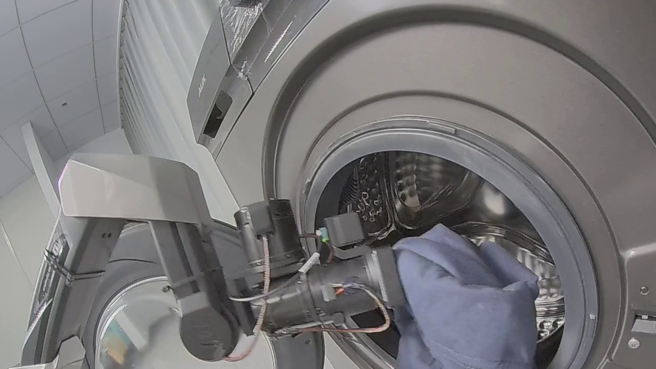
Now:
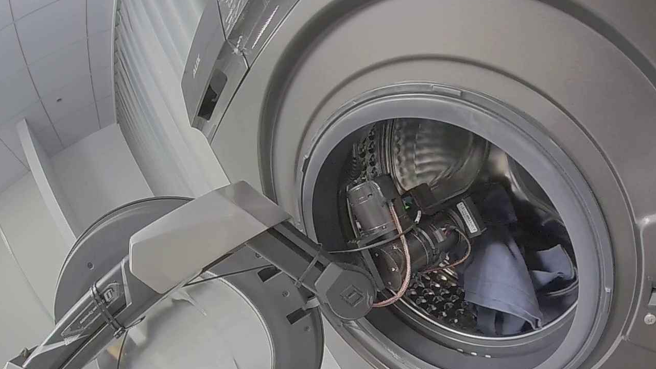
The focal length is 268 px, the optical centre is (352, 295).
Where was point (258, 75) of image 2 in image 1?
[262, 100]
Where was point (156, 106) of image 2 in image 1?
[161, 113]
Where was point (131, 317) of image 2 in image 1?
moved
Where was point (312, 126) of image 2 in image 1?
[314, 151]
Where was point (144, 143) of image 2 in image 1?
[149, 149]
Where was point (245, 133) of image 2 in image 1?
[249, 154]
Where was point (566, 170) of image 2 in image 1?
[553, 206]
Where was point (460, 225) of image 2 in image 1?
moved
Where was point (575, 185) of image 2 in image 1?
[561, 219]
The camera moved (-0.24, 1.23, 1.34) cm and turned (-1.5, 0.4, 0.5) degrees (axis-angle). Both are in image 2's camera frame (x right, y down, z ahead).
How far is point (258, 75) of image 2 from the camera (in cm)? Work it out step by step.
Match in image 1: (262, 100)
Lens distortion: too large to triangulate
Depth by eye ~ 20.5 cm
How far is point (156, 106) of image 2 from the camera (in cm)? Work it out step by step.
Match in image 1: (161, 113)
Lens distortion: too large to triangulate
Depth by eye ~ 156.7 cm
